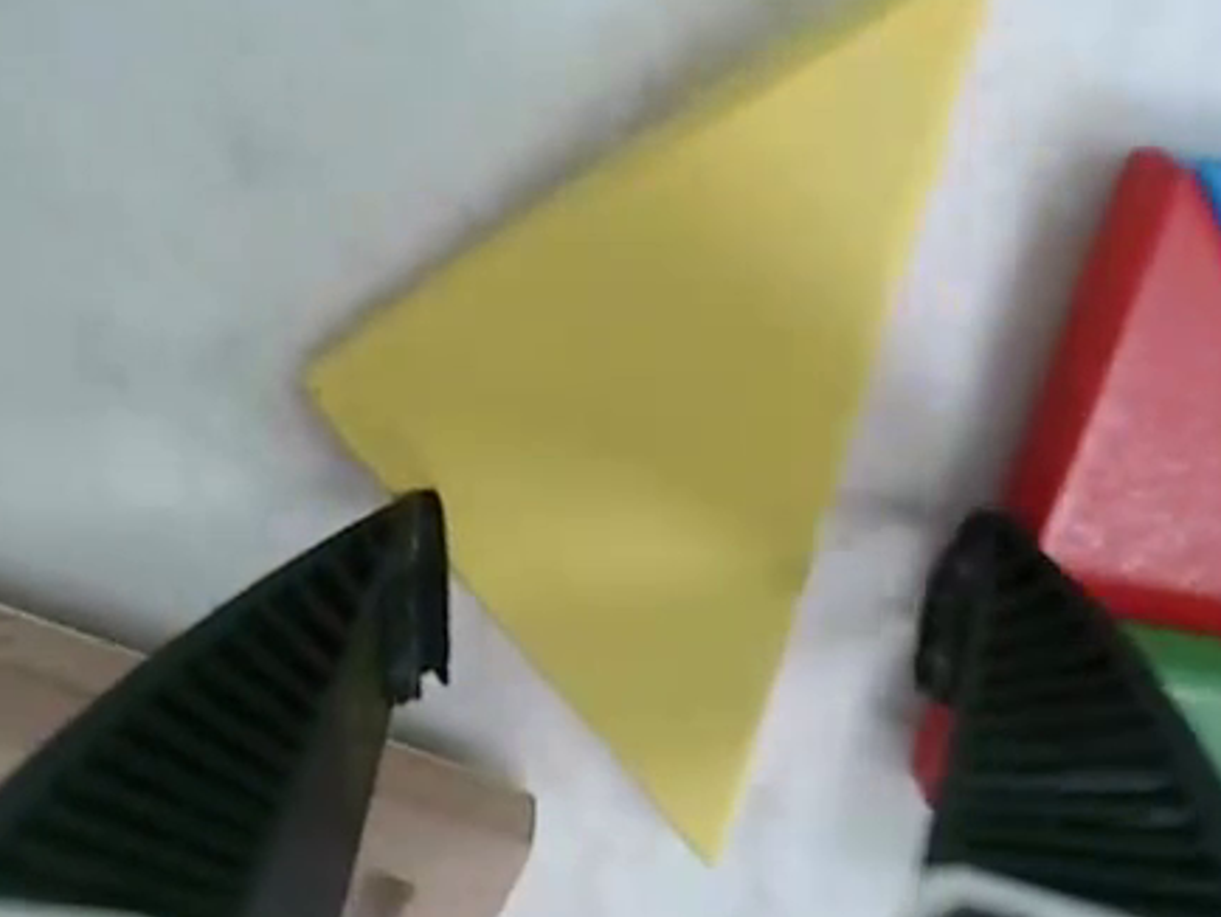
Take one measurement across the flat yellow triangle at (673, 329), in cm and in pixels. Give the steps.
True size ~ 4.4 cm
Edge pixels: (446, 258), (865, 390)
Apparent size = sqrt((865 - 446)**2 + (390 - 258)**2) = 439 px
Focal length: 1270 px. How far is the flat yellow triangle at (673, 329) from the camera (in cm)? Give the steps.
Depth = focal length * true size / apparent size = 1270 * 4.4 / 439 = 12.7 cm
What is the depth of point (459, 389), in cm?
13.1
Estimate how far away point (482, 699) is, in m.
0.155
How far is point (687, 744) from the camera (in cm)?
14.6
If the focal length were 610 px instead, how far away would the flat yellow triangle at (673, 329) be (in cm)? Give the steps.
Depth = focal length * true size / apparent size = 610 * 4.4 / 439 = 6.1 cm
